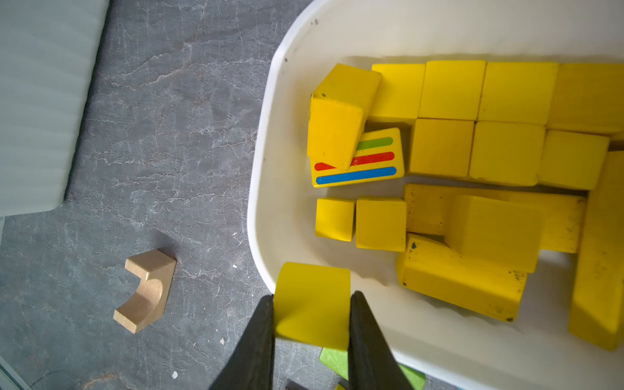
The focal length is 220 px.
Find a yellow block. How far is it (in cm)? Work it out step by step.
Location: (343, 96)
Edge pixels: (310, 104), (364, 122)
Apparent span = √((364 − 310)² + (122 − 104)²) = 57 px
Physical span ≈ 3.0 cm
Depth = focal length × physical span / apparent span = 220 × 3.0 / 57 = 11.6 cm
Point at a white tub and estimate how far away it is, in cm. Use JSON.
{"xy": [503, 23], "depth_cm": 12.0}
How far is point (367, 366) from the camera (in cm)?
6.2
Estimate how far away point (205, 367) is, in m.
0.211
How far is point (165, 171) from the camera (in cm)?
22.5
